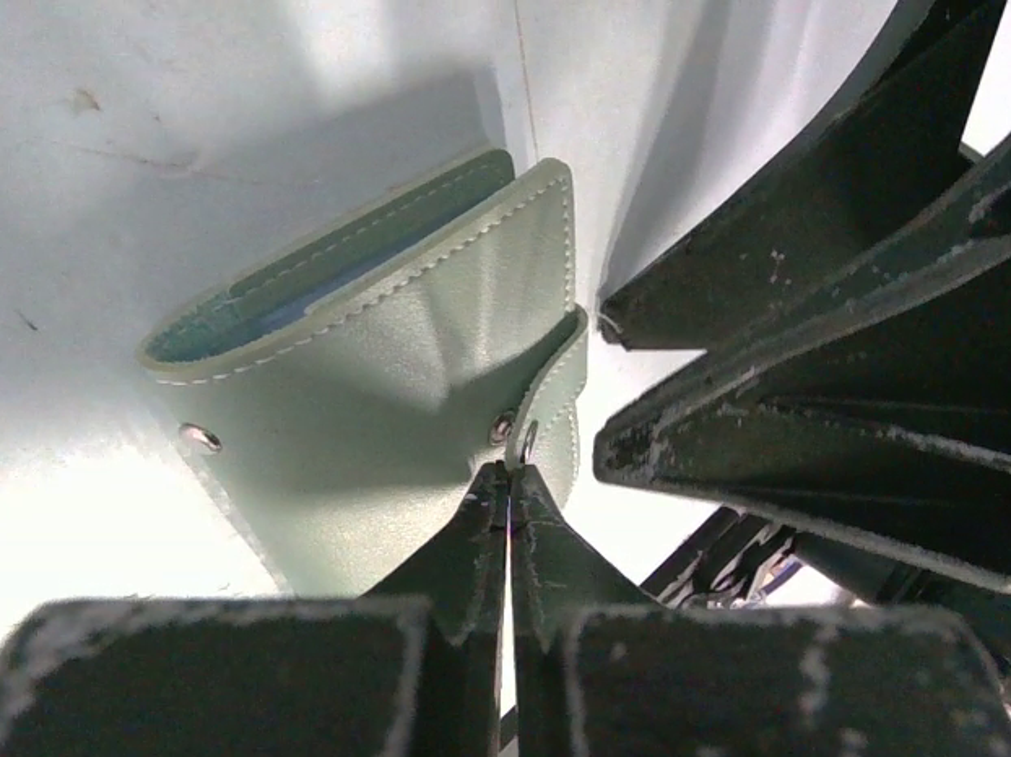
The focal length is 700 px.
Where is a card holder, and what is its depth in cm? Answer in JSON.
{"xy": [373, 366], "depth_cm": 11.3}
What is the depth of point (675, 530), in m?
0.307
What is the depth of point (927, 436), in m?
0.116
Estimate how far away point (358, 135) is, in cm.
11.3
